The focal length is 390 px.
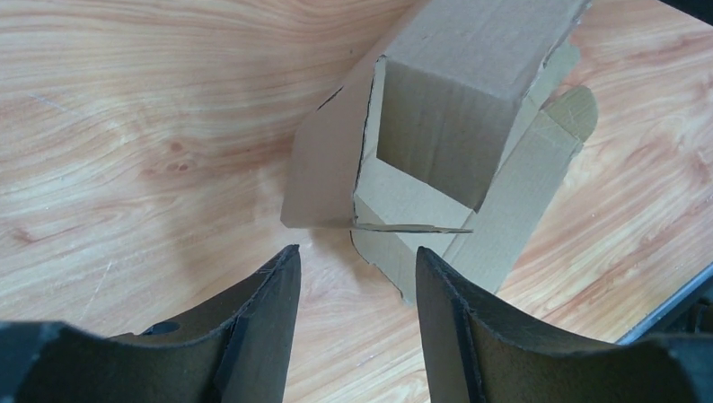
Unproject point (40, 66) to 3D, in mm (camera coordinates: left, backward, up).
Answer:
(147, -182, 63)

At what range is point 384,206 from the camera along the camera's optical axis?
0.843 feet

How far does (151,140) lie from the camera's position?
201mm

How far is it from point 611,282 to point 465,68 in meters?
0.348

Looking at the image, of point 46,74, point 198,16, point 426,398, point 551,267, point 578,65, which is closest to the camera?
point 46,74

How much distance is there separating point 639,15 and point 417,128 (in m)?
0.411

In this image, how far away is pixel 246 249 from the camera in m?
0.221

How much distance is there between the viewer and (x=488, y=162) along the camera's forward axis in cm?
12.6

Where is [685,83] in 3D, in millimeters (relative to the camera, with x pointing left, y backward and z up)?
(-372, -432, 133)

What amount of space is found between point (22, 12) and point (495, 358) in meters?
0.239

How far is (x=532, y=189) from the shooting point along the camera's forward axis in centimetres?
32.0

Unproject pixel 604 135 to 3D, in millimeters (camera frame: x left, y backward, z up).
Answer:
(-237, -366, 63)

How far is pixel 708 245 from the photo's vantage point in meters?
0.449

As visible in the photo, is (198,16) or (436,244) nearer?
(198,16)

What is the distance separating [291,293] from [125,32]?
0.543 ft

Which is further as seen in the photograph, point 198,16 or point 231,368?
point 198,16

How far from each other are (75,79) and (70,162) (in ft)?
0.131

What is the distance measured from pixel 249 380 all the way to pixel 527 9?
13.7 centimetres

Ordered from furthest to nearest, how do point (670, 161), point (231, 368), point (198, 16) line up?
point (670, 161) → point (198, 16) → point (231, 368)

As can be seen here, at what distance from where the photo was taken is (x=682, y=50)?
431 millimetres

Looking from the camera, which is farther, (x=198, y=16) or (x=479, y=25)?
(x=198, y=16)

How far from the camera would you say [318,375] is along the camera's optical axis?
237 millimetres

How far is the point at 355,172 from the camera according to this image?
143 millimetres
